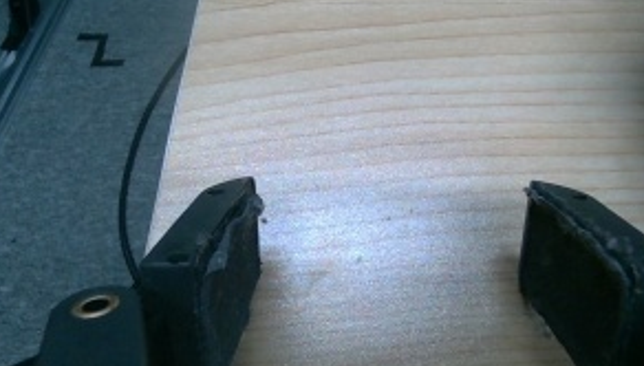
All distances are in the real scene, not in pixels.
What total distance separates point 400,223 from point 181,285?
65 mm

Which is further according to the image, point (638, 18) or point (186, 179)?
point (638, 18)

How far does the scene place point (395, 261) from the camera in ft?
0.381

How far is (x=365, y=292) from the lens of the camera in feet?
0.370

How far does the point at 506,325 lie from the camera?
0.353 ft

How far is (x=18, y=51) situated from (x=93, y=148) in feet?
1.169

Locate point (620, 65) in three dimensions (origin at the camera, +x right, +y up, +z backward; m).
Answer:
(0.091, 0.036, -0.141)

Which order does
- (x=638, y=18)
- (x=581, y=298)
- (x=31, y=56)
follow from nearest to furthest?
(x=581, y=298), (x=638, y=18), (x=31, y=56)

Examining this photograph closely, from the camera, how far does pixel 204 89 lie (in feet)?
0.470

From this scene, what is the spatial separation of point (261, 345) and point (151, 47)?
1.147m

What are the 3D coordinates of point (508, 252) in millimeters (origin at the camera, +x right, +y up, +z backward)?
(46, -17, -116)

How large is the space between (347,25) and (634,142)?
91 mm

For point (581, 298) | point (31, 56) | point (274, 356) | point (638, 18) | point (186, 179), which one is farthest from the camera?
point (31, 56)

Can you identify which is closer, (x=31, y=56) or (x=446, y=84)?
(x=446, y=84)

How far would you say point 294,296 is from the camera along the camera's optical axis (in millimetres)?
113

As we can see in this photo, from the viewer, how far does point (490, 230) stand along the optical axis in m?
0.118

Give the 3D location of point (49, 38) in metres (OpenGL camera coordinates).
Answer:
(-0.639, 0.340, -1.149)

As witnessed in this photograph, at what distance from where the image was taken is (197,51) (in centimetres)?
15.1

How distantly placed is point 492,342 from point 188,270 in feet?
0.239

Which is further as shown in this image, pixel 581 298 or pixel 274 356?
pixel 274 356

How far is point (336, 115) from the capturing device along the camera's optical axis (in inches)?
5.40

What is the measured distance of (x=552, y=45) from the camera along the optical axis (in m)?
0.146

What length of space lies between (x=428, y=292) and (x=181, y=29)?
117.3 cm
